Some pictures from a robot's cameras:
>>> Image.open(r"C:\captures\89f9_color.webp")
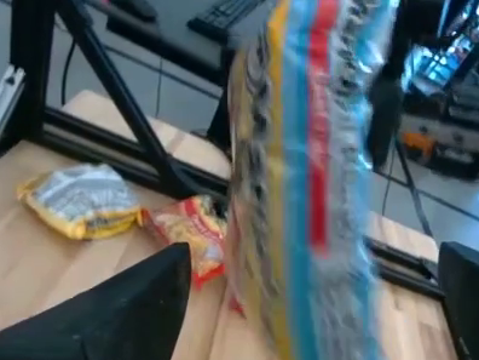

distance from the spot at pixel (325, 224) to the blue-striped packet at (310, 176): 0.6in
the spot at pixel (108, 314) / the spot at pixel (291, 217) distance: 2.6in
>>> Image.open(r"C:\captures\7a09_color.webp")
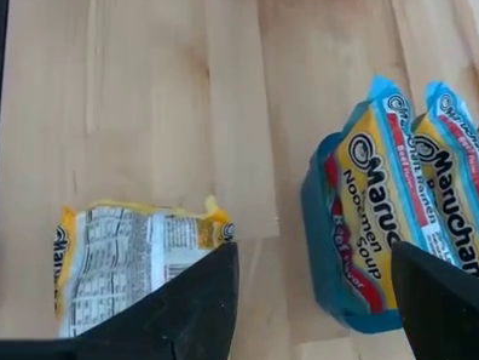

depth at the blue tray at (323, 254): 10.4in
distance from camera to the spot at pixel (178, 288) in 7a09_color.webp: 3.0in
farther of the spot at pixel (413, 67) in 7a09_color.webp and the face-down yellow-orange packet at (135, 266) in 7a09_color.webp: the spot at pixel (413, 67) in 7a09_color.webp
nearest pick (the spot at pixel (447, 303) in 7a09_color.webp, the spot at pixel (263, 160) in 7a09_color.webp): the spot at pixel (447, 303) in 7a09_color.webp
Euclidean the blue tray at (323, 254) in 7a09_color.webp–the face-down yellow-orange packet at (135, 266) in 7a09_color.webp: 4.8in
